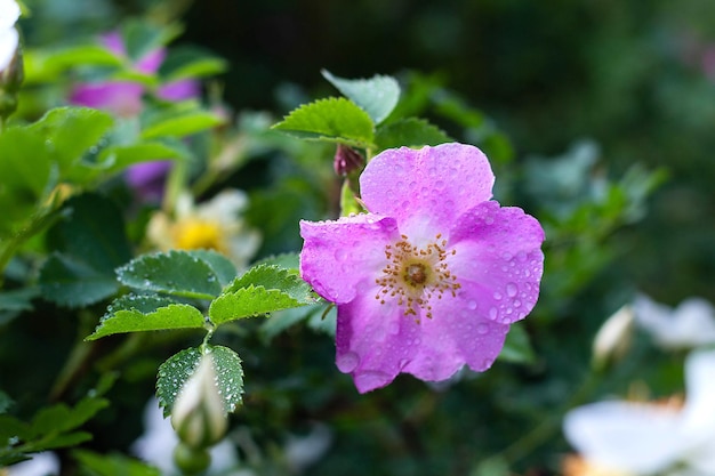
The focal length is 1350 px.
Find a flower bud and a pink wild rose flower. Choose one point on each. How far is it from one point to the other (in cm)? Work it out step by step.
Flower bud: at (200, 408), depth ≈ 24.8 cm
Pink wild rose flower: at (424, 267), depth ≈ 27.9 cm
Offset across the image ≈ 4.9 cm
Depth offset = 27.9 − 24.8 = 3.1 cm
Total distance = √(offset across the image² + depth offset²) = √(4.9² + 3.1²) = 5.8 cm
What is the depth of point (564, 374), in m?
0.423
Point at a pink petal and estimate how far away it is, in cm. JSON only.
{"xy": [411, 340], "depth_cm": 27.4}
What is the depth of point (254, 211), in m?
0.383
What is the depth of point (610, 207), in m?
0.378
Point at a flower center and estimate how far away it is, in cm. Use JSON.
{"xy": [416, 275], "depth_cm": 28.0}
